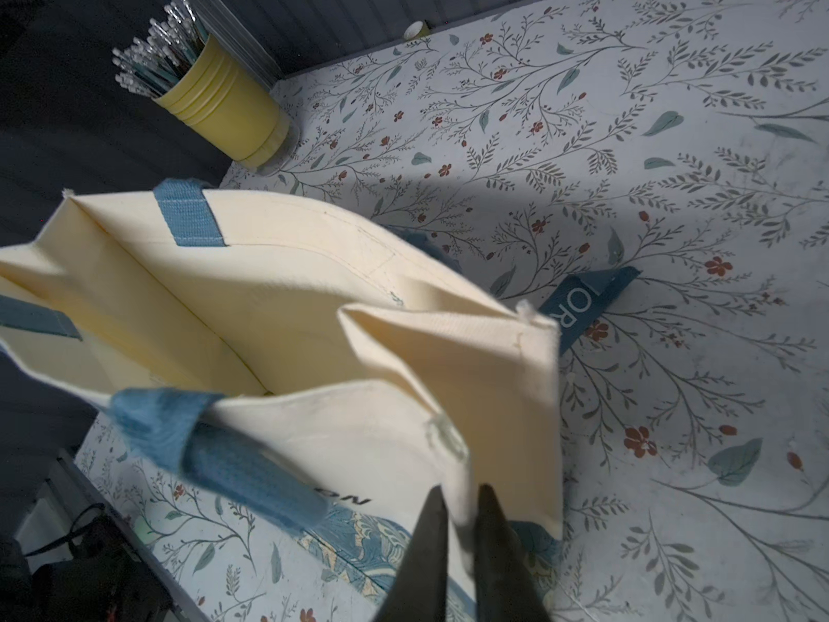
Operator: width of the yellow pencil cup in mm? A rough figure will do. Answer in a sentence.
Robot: Edge to edge, the yellow pencil cup spans 102mm.
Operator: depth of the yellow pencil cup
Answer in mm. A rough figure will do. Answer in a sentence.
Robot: The z-distance from the camera to the yellow pencil cup is 460mm.
